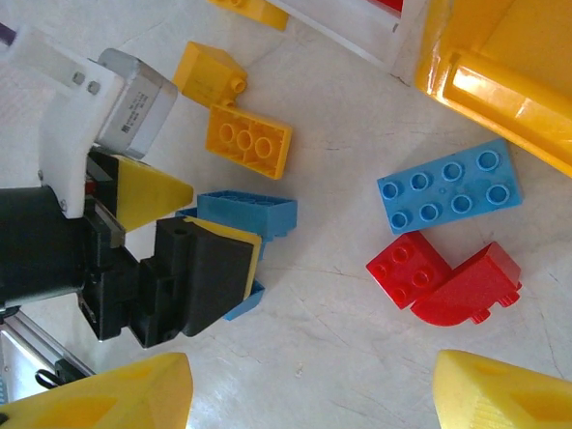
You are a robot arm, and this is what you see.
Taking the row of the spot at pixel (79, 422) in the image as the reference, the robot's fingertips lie above it.
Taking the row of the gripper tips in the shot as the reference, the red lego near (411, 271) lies above it.
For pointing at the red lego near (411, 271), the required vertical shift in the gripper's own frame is down.
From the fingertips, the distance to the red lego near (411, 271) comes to 12 centimetres.
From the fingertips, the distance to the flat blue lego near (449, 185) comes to 13 centimetres.
